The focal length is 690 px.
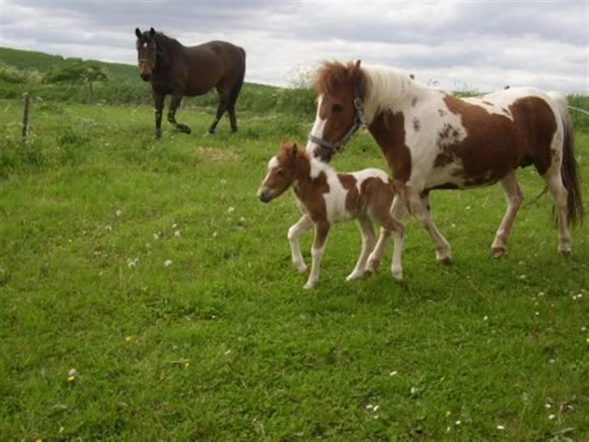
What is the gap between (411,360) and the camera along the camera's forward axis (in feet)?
20.5

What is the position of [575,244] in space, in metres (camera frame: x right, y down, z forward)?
(3.96, 0.32, 9.74)

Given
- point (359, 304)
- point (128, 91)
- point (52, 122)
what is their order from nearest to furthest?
point (359, 304) < point (52, 122) < point (128, 91)

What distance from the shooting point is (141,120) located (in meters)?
20.5

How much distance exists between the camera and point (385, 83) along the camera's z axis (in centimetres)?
762

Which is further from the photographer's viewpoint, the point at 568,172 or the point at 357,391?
the point at 568,172

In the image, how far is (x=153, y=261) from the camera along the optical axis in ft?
27.5

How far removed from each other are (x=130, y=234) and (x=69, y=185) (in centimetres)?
242

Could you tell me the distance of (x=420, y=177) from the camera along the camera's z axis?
7.74 meters

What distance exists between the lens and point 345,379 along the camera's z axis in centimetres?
589

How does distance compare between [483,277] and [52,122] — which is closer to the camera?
[483,277]

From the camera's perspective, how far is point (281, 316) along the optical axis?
7012 mm

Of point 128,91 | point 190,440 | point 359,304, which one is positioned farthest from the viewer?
point 128,91

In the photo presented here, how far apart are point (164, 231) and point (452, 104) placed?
4190 millimetres

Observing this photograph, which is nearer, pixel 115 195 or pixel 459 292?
pixel 459 292

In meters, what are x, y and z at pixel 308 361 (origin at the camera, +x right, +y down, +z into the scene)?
(0.13, 1.26, 6.20)

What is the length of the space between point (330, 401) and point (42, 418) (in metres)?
2.23

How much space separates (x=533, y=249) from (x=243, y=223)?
4.04m

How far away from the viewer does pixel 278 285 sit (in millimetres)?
7754

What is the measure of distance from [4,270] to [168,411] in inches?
138

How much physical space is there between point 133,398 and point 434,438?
2.38 meters

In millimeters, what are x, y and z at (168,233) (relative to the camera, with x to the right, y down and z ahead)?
(-1723, 172, 9477)

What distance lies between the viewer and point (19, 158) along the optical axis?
38.8ft
